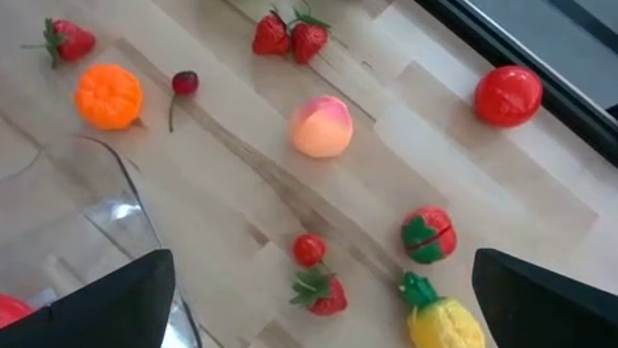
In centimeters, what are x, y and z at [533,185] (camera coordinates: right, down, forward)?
(20.5, 1.1, 39.8)

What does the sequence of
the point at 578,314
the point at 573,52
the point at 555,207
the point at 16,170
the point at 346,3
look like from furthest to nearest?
the point at 573,52 → the point at 346,3 → the point at 555,207 → the point at 16,170 → the point at 578,314

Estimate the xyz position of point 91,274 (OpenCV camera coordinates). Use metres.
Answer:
(-0.169, 0.078, 0.327)

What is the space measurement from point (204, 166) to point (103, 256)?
0.107 meters

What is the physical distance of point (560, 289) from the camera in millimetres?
83

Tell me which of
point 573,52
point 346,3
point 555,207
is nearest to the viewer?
point 555,207

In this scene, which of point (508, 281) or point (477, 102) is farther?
point (477, 102)

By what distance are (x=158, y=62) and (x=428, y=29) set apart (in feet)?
0.849

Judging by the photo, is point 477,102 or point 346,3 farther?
point 346,3

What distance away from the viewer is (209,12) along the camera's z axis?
40.7 centimetres

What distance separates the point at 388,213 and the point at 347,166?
5.4 cm

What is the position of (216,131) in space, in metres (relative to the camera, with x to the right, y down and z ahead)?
(-0.080, -0.036, 0.375)

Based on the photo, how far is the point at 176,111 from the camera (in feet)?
1.231

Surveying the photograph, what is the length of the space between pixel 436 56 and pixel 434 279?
0.212 m

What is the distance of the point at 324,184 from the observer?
0.373 metres

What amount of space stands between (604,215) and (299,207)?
0.281 m

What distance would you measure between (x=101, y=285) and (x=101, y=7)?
0.390 meters

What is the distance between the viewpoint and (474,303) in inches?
14.13

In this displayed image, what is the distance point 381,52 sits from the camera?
418mm

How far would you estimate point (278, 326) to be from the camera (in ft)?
1.096

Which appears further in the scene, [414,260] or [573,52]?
[573,52]

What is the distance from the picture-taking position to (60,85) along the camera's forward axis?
1.211ft

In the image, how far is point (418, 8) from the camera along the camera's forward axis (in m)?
0.438
